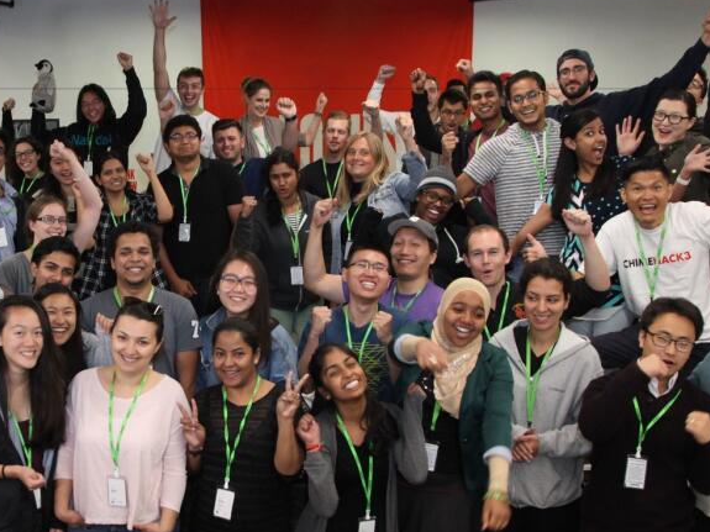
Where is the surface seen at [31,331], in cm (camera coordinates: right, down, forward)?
(-105, 21, 281)

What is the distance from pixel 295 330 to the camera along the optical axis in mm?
4417

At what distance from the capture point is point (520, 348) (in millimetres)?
3347

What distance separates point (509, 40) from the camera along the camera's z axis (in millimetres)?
9037

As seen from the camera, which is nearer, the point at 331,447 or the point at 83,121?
the point at 331,447

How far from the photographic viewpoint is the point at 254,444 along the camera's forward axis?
2865 millimetres

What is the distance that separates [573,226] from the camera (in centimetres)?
377

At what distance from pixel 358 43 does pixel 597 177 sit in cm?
479

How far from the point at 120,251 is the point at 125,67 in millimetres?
3069

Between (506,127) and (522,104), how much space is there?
27.7 inches

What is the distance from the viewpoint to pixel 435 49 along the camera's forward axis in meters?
8.81

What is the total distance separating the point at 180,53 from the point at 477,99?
4.03 meters

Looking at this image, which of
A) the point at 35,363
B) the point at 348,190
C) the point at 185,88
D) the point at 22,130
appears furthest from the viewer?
the point at 22,130

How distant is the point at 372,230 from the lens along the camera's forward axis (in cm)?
409

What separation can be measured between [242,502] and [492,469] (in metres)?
0.82

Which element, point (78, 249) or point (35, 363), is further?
point (78, 249)

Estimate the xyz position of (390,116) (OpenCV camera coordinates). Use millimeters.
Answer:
(230, -1038, 6514)

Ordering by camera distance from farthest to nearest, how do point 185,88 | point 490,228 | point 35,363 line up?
point 185,88, point 490,228, point 35,363

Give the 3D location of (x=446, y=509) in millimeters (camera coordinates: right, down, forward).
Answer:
(309, 841, 3155)

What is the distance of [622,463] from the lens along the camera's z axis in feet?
10.2

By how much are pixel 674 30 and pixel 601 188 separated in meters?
5.68

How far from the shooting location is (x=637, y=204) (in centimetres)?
384

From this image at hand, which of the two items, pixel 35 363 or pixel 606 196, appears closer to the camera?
pixel 35 363
